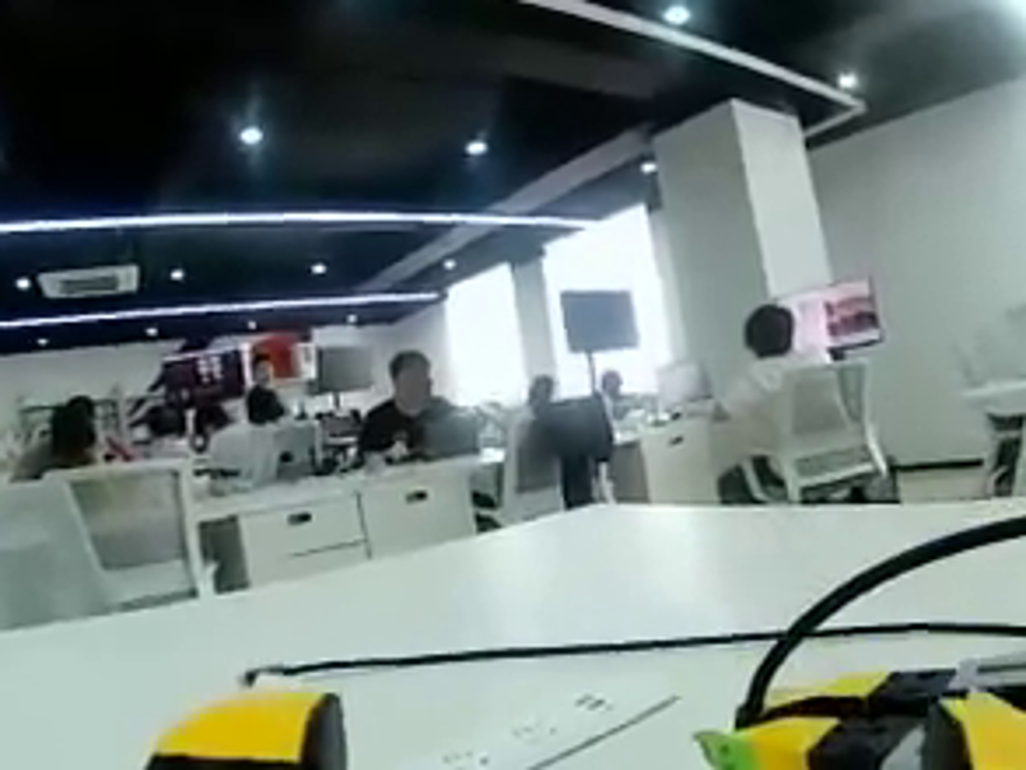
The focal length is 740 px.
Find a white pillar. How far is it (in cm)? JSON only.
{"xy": [747, 239], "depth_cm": 437.0}
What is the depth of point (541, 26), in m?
3.522
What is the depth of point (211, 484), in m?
2.551
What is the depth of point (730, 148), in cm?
442.0
